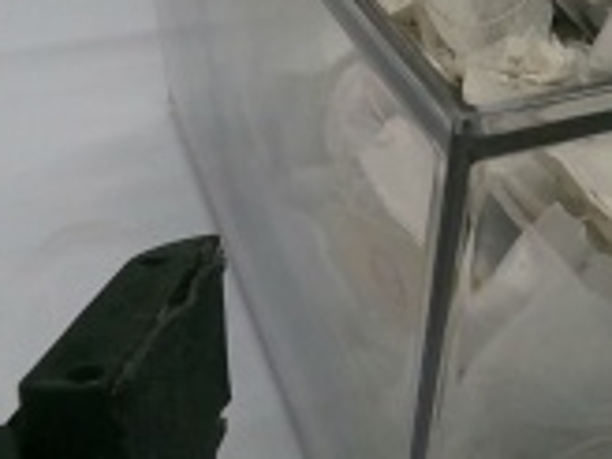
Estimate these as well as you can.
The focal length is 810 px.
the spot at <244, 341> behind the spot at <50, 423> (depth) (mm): 125
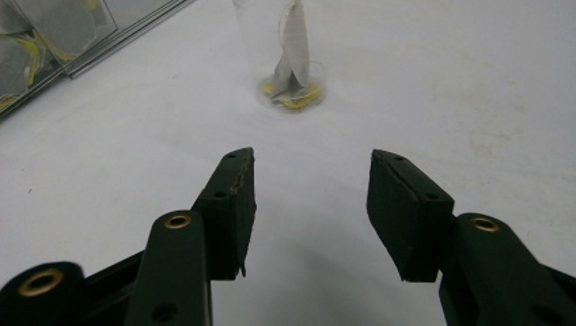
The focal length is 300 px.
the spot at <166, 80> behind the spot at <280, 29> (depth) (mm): 67
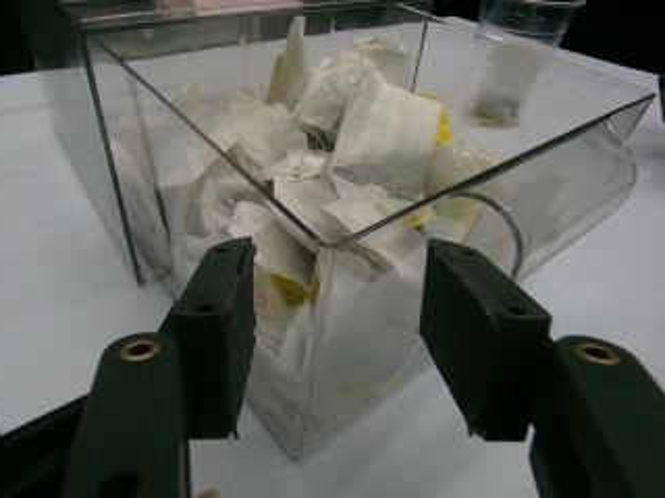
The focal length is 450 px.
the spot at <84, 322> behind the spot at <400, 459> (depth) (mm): 29
